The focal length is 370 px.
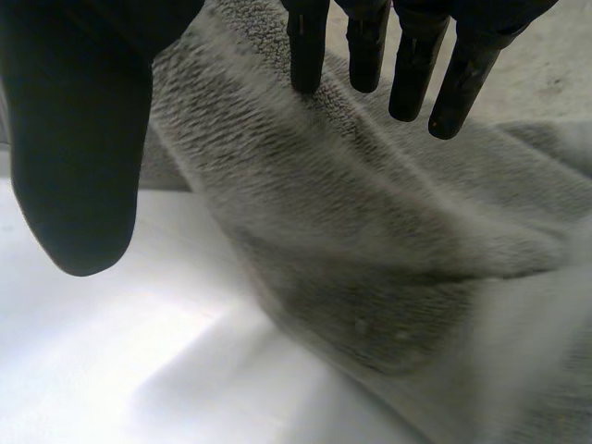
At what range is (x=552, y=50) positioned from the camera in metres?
0.517

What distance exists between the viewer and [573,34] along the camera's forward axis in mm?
499

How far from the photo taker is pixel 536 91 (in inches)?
21.43

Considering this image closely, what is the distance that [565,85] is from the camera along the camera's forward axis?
524 millimetres

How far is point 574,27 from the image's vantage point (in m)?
0.495

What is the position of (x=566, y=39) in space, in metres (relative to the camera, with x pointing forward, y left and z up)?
(0.504, -0.382, 0.251)

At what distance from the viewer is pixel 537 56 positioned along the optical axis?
0.528 meters

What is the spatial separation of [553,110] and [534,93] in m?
0.038

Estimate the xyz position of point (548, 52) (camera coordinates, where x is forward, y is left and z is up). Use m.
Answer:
(0.519, -0.369, 0.240)

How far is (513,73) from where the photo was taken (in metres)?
0.551

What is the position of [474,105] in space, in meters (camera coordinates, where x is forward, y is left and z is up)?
(0.595, -0.300, 0.186)

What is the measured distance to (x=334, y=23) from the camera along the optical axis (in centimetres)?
66.4

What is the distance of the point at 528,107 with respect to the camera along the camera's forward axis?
21.95 inches
